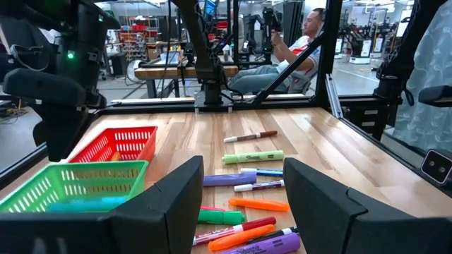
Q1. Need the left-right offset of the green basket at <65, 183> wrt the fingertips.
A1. Left: 0.264 meters.

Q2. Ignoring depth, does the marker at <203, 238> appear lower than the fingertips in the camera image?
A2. Yes.

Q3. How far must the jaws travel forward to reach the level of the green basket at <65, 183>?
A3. Around 0.206 meters.

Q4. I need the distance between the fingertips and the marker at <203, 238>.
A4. Around 0.210 meters.

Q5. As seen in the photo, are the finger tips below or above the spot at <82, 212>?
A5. Above.

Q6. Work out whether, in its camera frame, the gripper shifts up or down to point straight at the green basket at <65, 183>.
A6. Down.

